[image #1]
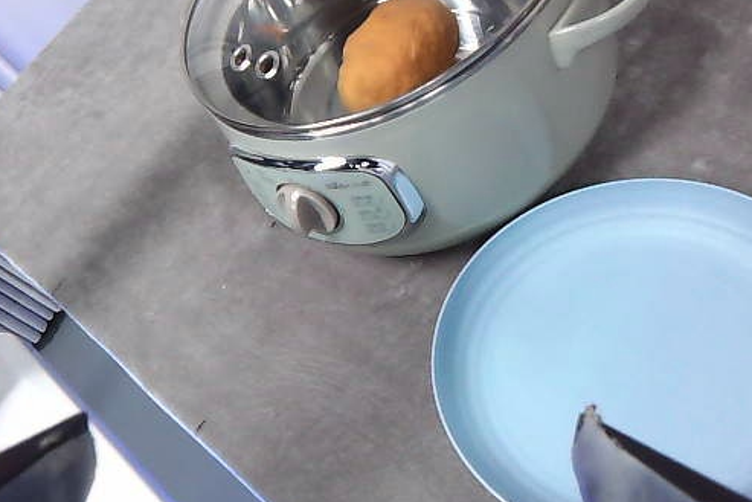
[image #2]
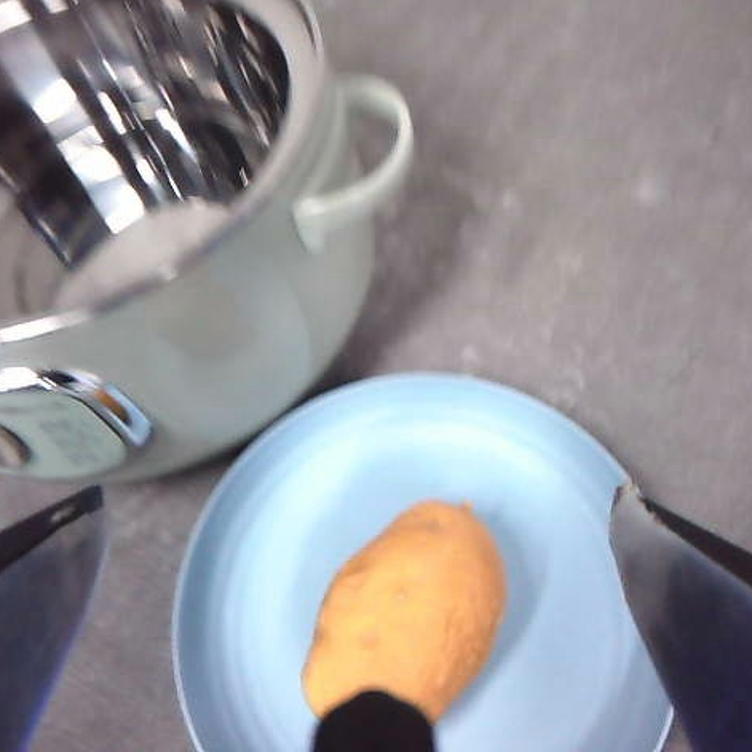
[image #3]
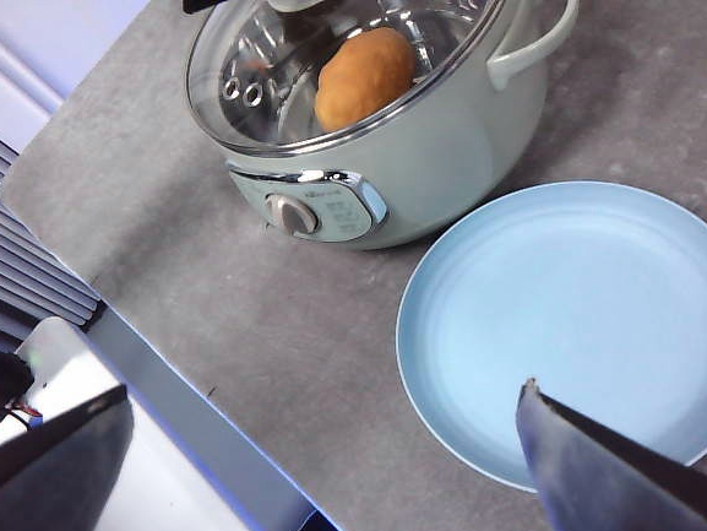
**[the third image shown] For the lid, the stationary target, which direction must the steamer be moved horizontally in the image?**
Left.

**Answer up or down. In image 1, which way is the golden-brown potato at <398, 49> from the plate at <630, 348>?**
Up.

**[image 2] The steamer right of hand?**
Nope.

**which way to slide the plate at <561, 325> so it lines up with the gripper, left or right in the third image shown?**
Left.

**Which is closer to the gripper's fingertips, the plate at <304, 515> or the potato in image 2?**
The potato.

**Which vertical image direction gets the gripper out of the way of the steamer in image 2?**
Down.

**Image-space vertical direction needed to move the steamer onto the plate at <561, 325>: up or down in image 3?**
Down.

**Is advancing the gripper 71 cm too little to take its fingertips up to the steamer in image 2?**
Nope.

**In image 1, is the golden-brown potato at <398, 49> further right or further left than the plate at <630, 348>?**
Left.

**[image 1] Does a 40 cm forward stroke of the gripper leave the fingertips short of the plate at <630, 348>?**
Nope.

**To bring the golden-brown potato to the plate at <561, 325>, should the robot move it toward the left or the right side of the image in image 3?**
Right.

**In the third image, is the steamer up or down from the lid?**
Down.

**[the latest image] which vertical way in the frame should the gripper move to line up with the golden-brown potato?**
Up.

